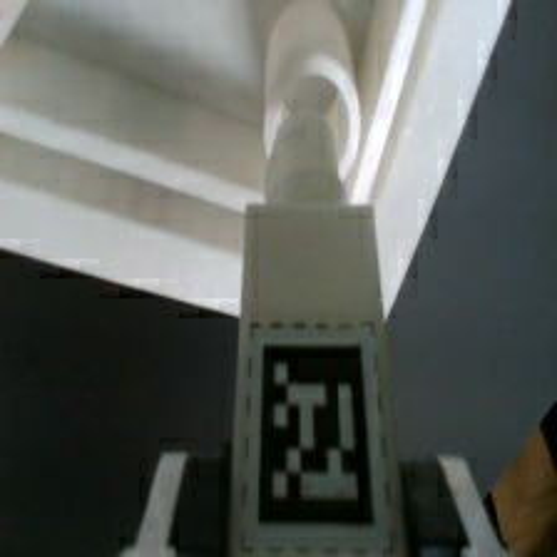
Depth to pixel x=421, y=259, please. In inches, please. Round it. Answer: 8
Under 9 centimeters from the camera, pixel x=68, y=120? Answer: No
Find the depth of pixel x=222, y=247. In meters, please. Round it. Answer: 0.16
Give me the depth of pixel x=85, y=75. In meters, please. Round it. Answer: 0.14
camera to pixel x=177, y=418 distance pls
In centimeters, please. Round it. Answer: 25
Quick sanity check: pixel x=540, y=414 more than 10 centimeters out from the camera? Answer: Yes
